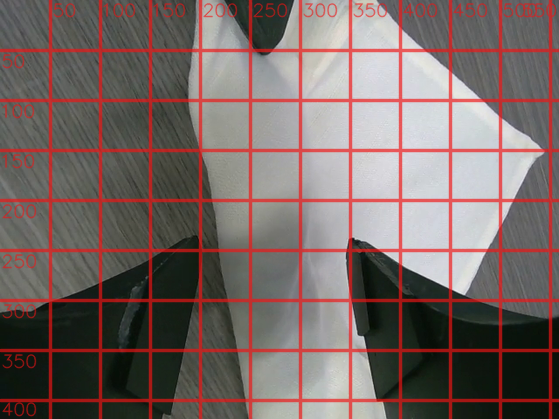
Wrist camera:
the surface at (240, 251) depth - 7 in
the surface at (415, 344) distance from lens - 3 in
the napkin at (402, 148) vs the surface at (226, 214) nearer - the surface at (226, 214)
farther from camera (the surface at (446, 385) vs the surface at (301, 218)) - the surface at (301, 218)
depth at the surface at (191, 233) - 7 in
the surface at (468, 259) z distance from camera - 9 in
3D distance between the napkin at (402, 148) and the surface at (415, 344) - 6 in
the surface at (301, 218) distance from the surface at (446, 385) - 5 in
